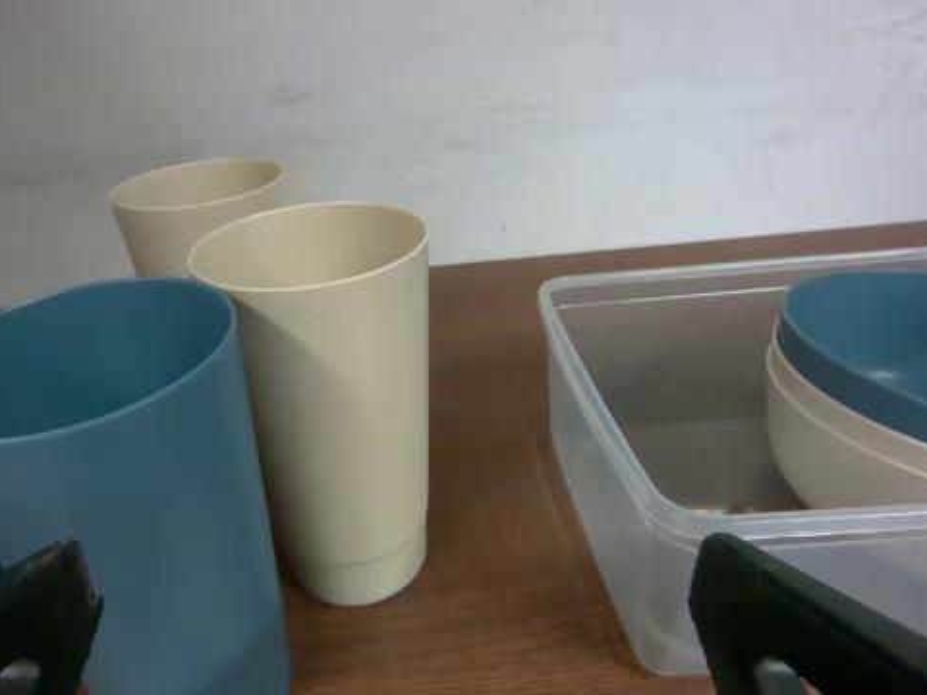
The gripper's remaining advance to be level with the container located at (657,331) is 0.26 m.
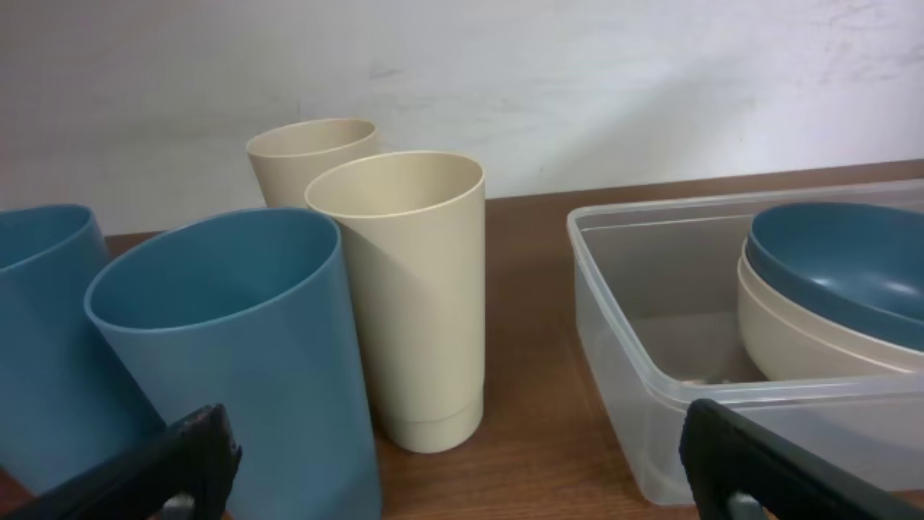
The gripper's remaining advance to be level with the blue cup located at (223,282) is 0.12 m.
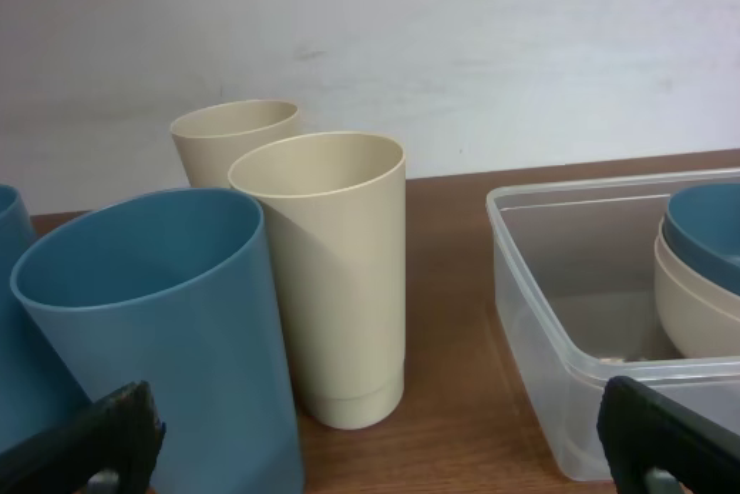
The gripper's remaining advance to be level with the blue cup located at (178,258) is 0.14 m.
